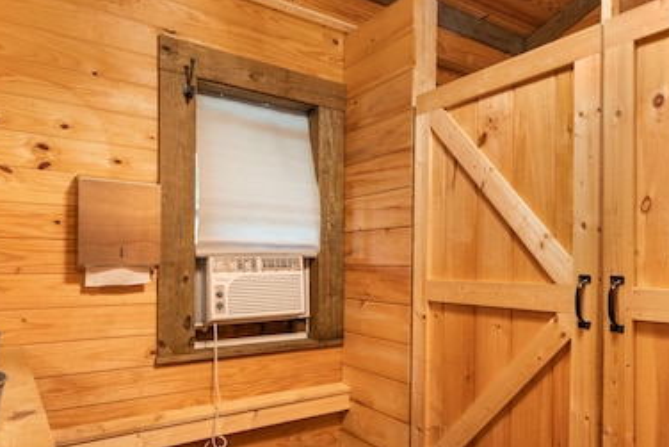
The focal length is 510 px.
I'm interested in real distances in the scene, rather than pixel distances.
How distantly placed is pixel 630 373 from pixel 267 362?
1629 mm

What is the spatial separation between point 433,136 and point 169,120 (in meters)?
1.11

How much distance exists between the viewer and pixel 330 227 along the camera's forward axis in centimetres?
266

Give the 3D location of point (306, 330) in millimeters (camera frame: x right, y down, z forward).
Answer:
(-133, 563, 2667)

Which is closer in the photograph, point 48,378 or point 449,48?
point 48,378

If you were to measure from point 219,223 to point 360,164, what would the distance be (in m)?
0.74

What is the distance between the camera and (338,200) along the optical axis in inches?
106

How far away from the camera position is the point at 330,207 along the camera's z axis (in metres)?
2.67

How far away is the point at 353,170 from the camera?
266cm

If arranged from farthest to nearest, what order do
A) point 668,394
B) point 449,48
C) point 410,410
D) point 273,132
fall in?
1. point 449,48
2. point 273,132
3. point 410,410
4. point 668,394

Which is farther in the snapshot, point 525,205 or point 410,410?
point 410,410

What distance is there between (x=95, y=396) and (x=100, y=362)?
0.13 m

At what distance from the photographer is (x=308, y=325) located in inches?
105

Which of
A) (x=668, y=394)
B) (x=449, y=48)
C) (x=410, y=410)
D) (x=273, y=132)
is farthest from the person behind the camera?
(x=449, y=48)

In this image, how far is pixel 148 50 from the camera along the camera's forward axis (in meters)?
2.30

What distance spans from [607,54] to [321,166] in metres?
1.48

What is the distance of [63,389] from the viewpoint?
2047 mm

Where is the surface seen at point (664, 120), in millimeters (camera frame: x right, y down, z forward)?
(943, -295, 1366)

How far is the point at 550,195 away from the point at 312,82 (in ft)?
4.68

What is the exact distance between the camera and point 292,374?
2.52m

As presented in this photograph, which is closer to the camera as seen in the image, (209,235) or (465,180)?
(465,180)

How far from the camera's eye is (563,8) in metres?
3.40

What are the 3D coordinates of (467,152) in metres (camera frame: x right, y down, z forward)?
(0.53, -0.28, 1.99)
